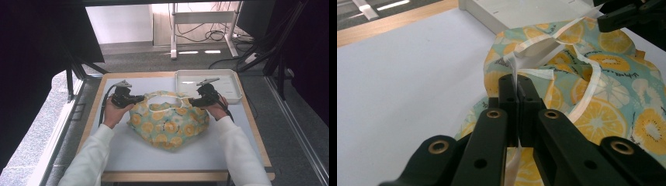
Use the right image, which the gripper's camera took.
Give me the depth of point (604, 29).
Approx. 230 millimetres
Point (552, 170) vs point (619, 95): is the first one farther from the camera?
No
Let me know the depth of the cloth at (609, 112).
Approx. 146 millimetres
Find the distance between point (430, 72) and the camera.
Approx. 251 millimetres
